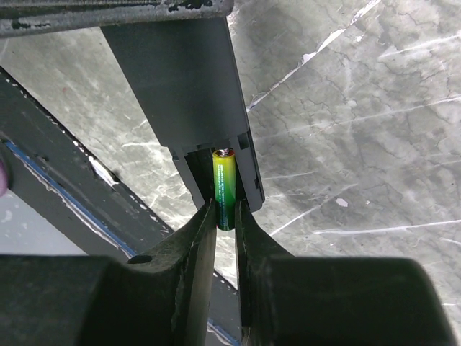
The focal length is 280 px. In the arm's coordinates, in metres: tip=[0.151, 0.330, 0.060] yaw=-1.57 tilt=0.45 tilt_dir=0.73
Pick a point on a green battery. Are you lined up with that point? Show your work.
Green battery: pixel (223, 158)
Spot straight below the gripper: (225, 206)
Offset right in the picture ≈ 0.003 m
Offset up in the picture ≈ 0.034 m
Picture right, in the arm's axes = (cos(yaw), sin(yaw)) = (cos(-1.57), sin(-1.57)) = (0.001, -1.000)
Picture up, in the arm's axes = (-sin(yaw), cos(yaw)) = (1.000, 0.001)
Move = offset right × picture right + offset up × picture up = 0.003 × (0.001, -1.000) + 0.034 × (1.000, 0.001) = (0.034, -0.003) m
Target = tip + move = (0.151, 0.330) + (0.034, -0.003) = (0.185, 0.327) m
Length of the move = √(0.034² + (-0.003)²) = 0.034 m
Lined up (within 0.02 m)? 0.034 ≥ 0.02, so no
